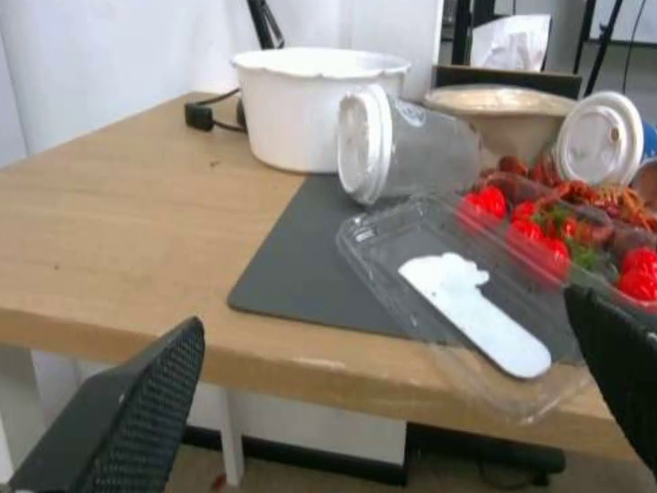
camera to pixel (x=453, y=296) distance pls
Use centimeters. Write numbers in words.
thirty centimetres
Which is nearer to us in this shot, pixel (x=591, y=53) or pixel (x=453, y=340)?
pixel (x=453, y=340)
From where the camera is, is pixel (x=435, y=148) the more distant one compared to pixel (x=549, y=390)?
yes
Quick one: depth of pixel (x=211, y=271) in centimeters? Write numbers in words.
thirty-three centimetres
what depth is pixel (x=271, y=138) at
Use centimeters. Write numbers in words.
fifty-one centimetres
